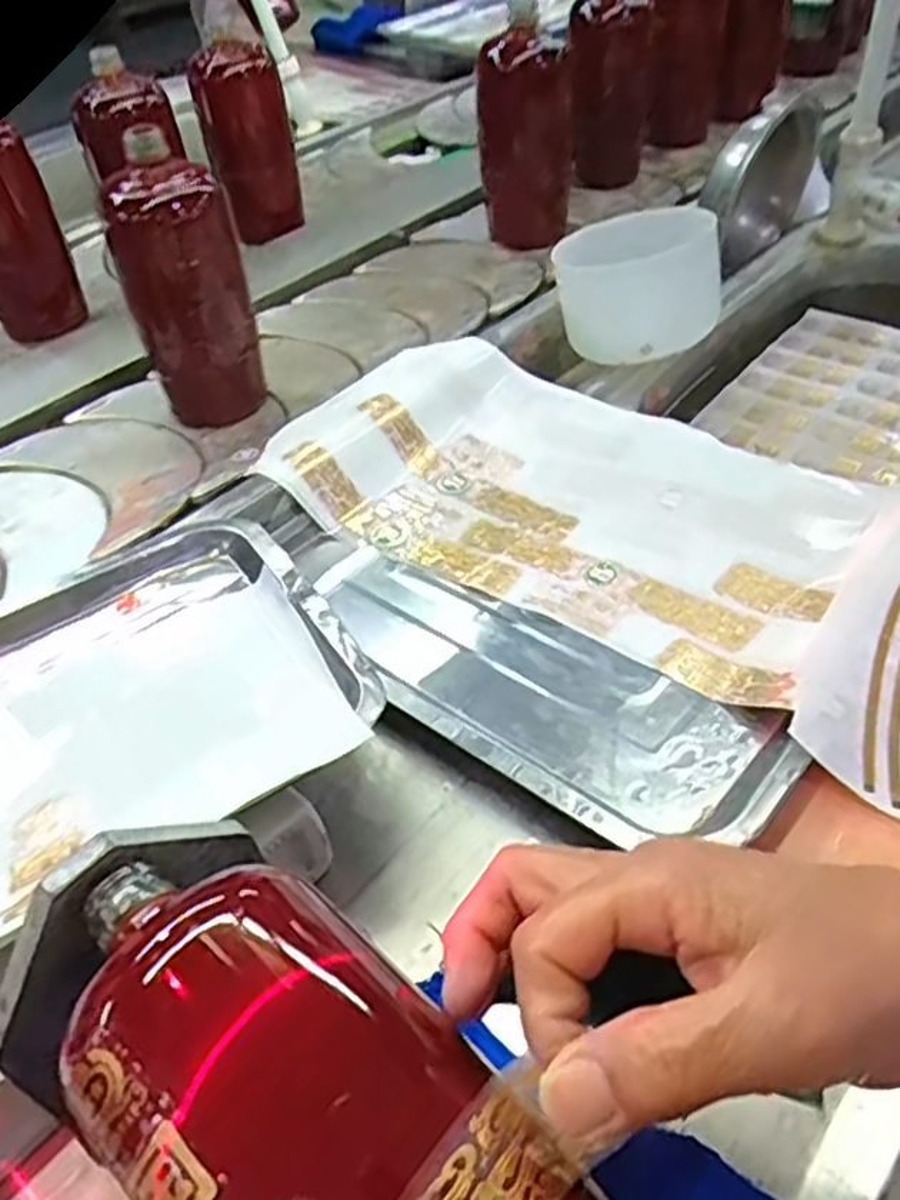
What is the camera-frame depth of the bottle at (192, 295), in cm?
61.0
